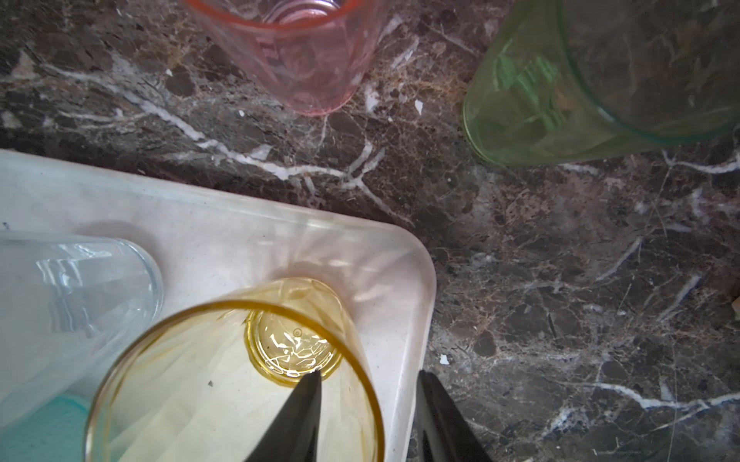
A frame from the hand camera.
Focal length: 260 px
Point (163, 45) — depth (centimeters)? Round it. Approximately 15 cm.
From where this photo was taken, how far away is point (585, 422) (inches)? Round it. Approximately 7 in.
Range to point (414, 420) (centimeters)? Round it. Approximately 18 cm.
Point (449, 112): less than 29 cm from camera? Yes.
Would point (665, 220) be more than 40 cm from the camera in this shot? No.
